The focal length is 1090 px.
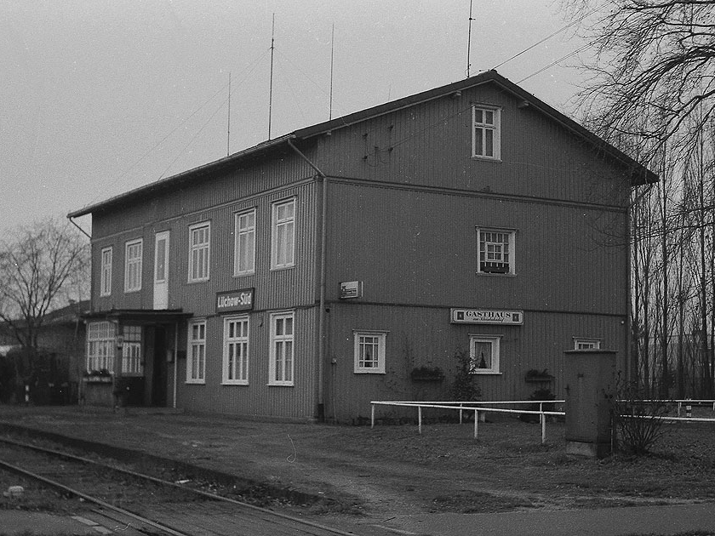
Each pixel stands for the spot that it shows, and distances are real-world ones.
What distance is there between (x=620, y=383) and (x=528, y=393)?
12526 millimetres

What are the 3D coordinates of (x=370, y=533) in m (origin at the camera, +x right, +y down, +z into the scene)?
(0.13, 2.70, 11.06)

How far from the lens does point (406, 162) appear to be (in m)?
29.1

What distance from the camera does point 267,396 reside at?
29856 millimetres

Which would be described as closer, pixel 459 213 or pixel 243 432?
pixel 243 432

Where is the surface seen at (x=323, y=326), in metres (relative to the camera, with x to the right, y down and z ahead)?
(-0.88, 1.48, 27.61)

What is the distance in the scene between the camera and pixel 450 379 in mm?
29121

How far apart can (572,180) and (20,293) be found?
3647 cm

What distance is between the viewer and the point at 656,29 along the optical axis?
1974cm

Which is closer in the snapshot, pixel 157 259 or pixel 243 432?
pixel 243 432

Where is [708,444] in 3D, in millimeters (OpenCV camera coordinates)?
(6118, 3078, 19020)

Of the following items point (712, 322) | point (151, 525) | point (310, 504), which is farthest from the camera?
point (712, 322)

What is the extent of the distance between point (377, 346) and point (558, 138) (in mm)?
8353

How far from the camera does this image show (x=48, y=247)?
59.3m

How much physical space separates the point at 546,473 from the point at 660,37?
859 cm

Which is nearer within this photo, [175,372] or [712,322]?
[175,372]

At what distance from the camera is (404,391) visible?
28460mm

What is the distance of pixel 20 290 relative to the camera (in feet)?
191

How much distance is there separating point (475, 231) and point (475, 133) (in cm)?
275

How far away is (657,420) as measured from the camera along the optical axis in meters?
16.3

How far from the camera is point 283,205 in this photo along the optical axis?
30.0 meters

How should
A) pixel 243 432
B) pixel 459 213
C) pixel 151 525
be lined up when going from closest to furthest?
pixel 151 525
pixel 243 432
pixel 459 213

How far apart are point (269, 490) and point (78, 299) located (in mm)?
49676
